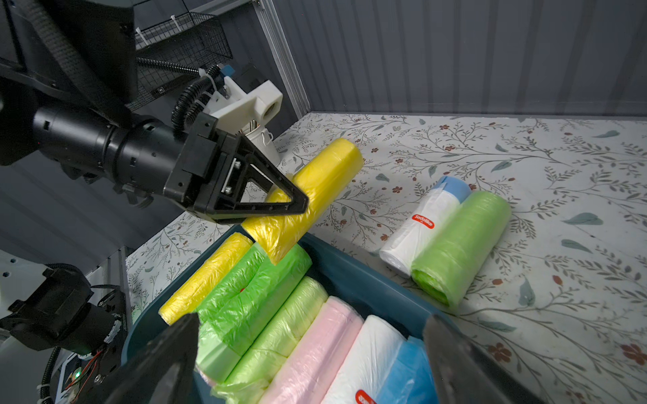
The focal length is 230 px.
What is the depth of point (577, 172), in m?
0.300
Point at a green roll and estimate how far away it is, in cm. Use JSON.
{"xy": [445, 268], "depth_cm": 23.2}
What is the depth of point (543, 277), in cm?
23.5
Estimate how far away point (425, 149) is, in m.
0.449
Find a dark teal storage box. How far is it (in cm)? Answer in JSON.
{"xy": [349, 281], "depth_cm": 27.6}
